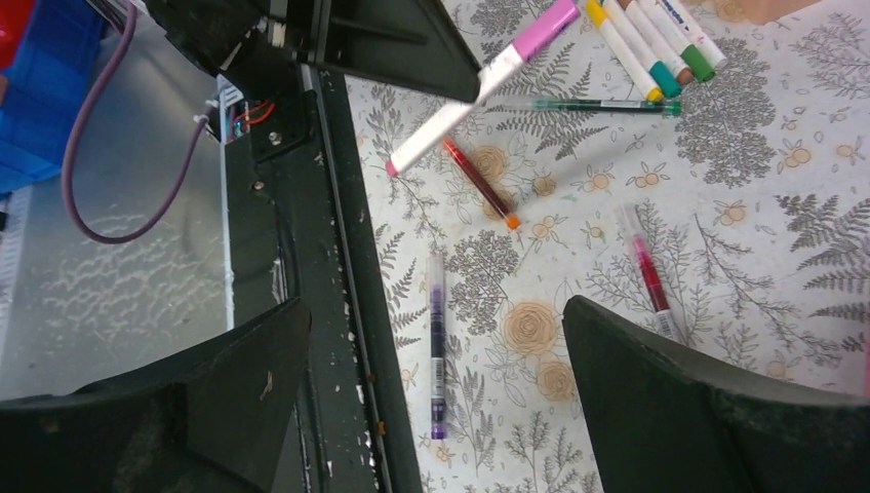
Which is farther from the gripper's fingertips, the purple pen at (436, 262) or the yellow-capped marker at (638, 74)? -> yellow-capped marker
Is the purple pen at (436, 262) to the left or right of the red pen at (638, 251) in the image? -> left
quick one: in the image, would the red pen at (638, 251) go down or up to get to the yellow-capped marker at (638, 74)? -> up
